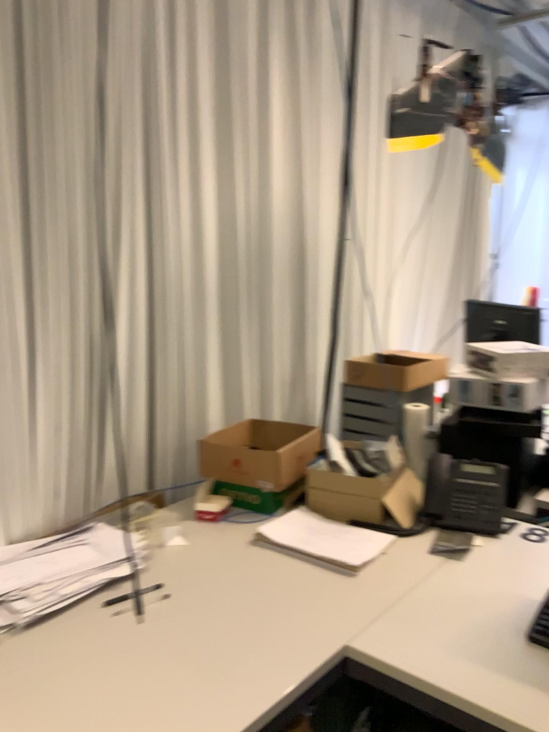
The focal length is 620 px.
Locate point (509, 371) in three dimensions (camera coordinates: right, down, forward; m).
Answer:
(0.76, 0.03, 2.00)

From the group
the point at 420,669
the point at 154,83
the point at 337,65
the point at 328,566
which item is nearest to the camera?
the point at 420,669

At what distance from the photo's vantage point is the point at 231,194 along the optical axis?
87.3 inches

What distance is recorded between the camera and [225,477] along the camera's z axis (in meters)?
1.85

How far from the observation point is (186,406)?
7.11ft

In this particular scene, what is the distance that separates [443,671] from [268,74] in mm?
2072

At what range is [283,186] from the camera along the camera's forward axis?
244 centimetres

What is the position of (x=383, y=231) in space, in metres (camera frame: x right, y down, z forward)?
(0.57, -0.70, 3.25)

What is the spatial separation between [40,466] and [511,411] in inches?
57.1

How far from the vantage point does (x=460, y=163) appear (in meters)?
3.84

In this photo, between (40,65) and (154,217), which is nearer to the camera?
(40,65)

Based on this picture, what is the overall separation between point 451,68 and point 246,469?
1467 mm

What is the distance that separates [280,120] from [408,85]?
1.76 ft

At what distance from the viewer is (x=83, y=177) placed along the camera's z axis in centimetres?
171

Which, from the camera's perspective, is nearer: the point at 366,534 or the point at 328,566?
the point at 328,566

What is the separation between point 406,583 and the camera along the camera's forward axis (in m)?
1.41

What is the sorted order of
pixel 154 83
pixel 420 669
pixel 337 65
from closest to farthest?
pixel 420 669, pixel 154 83, pixel 337 65

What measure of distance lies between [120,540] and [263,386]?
41.6 inches

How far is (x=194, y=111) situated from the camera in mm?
2043

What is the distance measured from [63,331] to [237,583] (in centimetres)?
85

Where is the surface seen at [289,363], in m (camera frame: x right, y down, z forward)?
(0.05, 0.00, 2.57)

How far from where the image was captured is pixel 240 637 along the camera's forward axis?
1.21 meters

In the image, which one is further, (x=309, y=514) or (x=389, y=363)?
(x=389, y=363)
